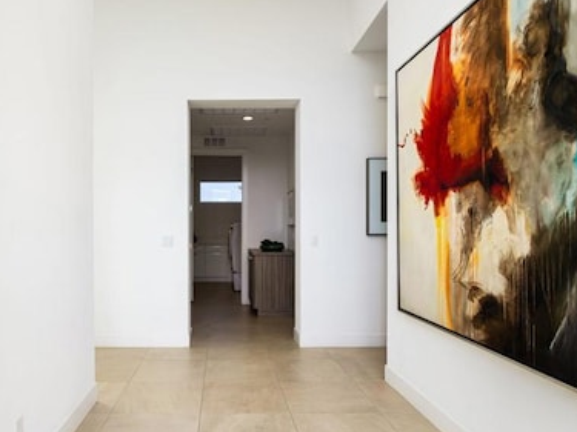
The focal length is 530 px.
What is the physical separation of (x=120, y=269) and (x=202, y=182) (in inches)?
278

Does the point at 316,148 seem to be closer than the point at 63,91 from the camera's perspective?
No

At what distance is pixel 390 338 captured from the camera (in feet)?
14.2

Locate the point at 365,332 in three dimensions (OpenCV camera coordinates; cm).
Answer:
(76, 120, 558)

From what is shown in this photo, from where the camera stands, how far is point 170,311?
17.5 ft

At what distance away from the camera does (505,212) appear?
247cm

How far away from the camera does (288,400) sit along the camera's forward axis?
3.76m

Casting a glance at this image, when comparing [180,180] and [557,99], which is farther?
[180,180]

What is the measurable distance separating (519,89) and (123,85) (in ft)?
13.1

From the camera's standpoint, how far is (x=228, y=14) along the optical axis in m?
5.43

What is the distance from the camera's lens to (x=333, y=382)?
4263 mm

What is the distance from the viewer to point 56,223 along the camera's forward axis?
8.95ft

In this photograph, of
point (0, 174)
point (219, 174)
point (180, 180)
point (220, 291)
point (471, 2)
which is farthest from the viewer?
point (219, 174)

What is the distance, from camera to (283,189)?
9101 mm

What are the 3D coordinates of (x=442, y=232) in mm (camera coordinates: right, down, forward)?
(861, 99, 3178)

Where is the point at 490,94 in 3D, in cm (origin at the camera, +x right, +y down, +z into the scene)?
(92, -56, 261)

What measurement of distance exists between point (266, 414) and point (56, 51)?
8.40ft

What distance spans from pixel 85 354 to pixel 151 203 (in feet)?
7.56

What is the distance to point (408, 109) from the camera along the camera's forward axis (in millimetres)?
3787

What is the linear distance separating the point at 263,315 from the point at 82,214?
14.4ft

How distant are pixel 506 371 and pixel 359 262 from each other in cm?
304

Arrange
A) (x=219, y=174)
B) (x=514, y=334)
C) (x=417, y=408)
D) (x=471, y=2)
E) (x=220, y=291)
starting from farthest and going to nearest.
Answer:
1. (x=219, y=174)
2. (x=220, y=291)
3. (x=417, y=408)
4. (x=471, y=2)
5. (x=514, y=334)

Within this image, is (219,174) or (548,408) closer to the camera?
(548,408)
